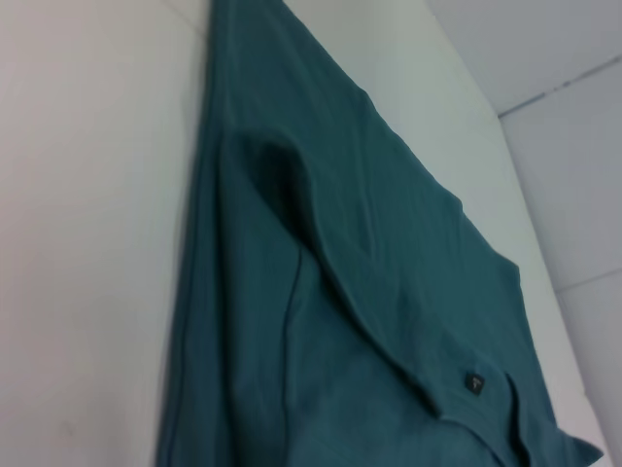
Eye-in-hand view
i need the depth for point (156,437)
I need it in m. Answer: 0.202 m from the camera.
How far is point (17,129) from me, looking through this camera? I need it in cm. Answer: The camera is 20.4 cm from point (17,129).
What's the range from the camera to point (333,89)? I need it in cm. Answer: 46.6 cm or so.
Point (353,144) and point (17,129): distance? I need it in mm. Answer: My estimate is 290 mm.
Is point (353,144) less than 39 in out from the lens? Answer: yes
